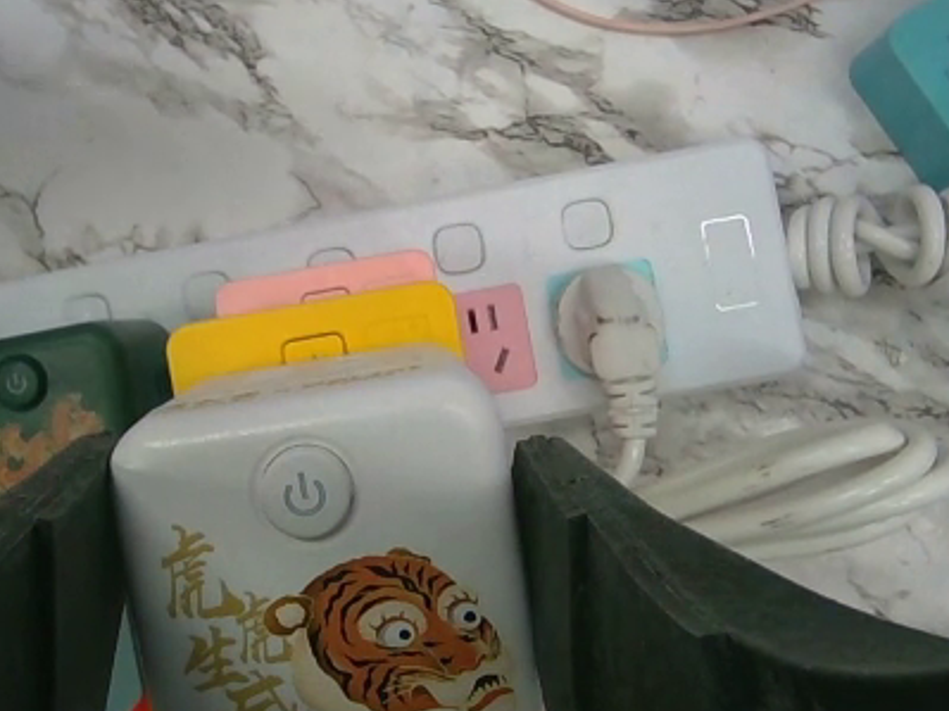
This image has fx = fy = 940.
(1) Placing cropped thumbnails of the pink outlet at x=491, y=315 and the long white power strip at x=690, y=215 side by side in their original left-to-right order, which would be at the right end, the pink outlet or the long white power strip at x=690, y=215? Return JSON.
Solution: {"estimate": "the long white power strip"}
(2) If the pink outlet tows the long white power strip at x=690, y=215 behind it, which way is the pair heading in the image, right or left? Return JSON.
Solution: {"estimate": "left"}
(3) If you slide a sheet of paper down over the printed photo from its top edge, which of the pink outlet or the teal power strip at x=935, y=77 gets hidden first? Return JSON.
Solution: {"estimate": "the teal power strip"}
